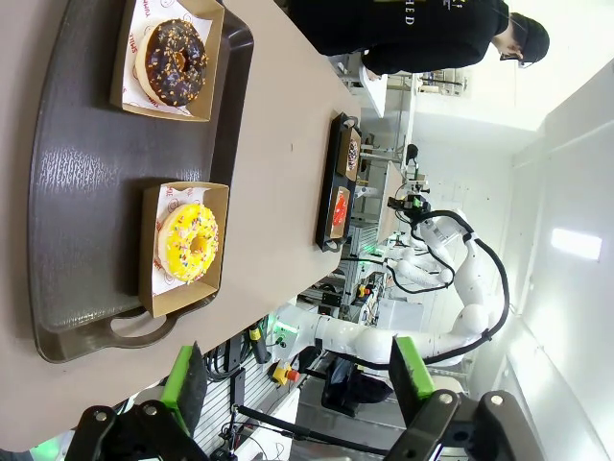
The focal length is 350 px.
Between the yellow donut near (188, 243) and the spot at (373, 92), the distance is 1.286m.
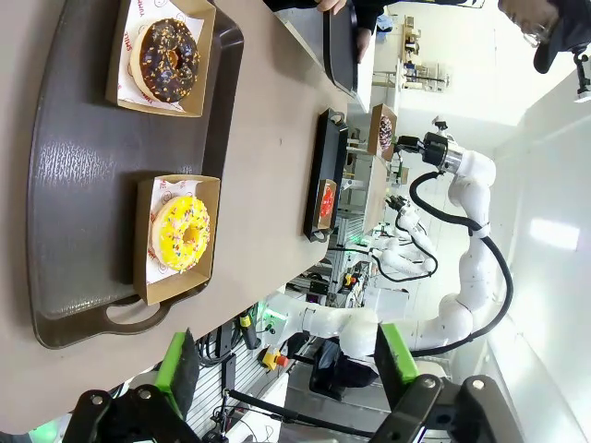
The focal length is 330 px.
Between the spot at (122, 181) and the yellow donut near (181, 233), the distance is 0.095m.
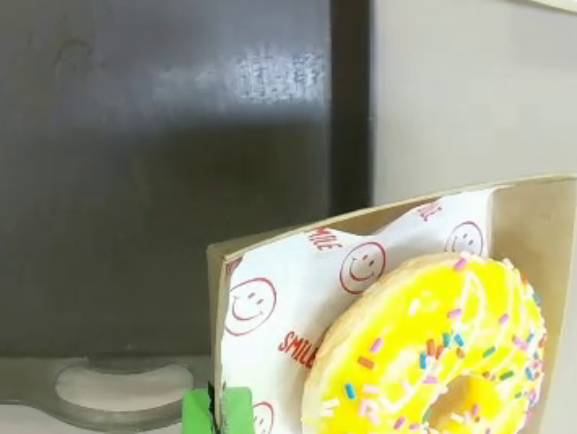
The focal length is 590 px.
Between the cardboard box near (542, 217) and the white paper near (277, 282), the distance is 0.092m.
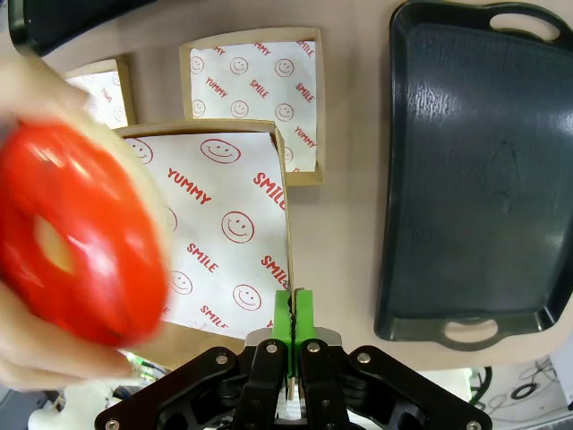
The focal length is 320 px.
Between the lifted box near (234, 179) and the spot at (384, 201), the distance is 0.229m.
